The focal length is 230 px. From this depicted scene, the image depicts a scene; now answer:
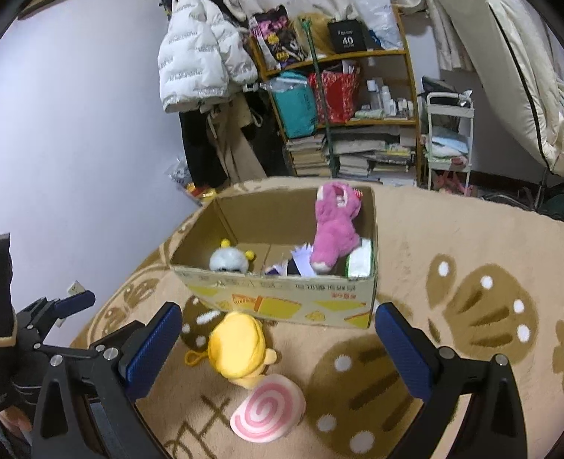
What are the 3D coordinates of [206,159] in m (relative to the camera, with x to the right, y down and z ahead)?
(-0.390, -0.367, 1.113)

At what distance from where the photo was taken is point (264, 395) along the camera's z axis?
0.178m

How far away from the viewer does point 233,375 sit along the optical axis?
213mm

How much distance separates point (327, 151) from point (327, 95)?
0.960 feet

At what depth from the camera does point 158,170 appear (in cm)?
115.1

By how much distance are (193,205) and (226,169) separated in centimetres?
35.8

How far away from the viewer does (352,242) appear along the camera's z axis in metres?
0.234

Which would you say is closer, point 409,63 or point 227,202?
point 227,202

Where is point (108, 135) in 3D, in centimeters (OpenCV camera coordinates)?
(-90.4, -50.6, 87.0)

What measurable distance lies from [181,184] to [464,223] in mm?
1274

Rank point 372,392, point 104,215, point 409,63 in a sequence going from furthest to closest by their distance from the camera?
point 104,215 → point 409,63 → point 372,392

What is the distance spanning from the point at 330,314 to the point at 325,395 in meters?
0.097

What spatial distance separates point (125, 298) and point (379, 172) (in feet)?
3.797

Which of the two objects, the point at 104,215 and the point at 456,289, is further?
the point at 104,215

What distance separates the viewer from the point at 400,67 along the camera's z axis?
2.734 ft

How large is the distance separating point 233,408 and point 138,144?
1293 millimetres

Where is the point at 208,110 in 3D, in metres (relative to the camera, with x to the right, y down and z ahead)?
(-0.359, -0.593, 0.991)

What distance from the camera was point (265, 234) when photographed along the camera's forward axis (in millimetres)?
388

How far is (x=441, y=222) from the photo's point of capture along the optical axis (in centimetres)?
34.1

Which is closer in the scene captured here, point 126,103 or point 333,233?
point 333,233

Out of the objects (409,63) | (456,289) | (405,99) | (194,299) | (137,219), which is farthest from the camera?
(137,219)

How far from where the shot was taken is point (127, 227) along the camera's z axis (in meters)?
1.061

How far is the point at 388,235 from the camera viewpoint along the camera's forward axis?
13.98 inches
